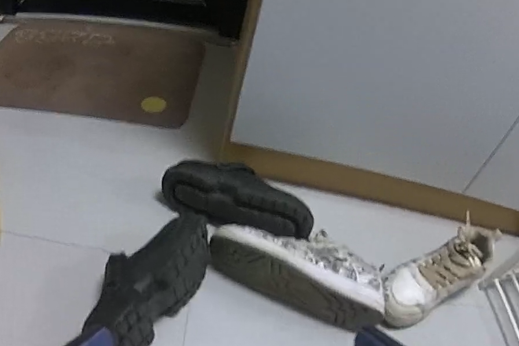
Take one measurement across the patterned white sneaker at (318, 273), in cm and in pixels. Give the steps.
True size ≈ 27.6 cm
Edges: (218, 229), (384, 303)
Apparent size = √((384 − 218)² + (303 − 229)²) = 182 px
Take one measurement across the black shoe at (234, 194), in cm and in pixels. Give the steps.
True size ≈ 24.6 cm
Edges: (162, 181), (308, 208)
Apparent size = √((308 − 162)² + (208 − 181)²) = 148 px
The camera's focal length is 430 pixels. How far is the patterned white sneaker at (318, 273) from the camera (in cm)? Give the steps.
Depth = focal length × true size / apparent size = 430 × 27.6 / 182 = 65.2 cm
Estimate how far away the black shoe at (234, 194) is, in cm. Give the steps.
Depth = focal length × true size / apparent size = 430 × 24.6 / 148 = 71.5 cm
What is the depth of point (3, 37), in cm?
99.2
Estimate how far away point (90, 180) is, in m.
0.757
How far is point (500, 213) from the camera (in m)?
0.812
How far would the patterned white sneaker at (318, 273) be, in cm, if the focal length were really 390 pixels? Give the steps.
Depth = focal length × true size / apparent size = 390 × 27.6 / 182 = 59.1 cm
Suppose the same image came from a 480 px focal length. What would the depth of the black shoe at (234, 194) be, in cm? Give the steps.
Depth = focal length × true size / apparent size = 480 × 24.6 / 148 = 79.8 cm
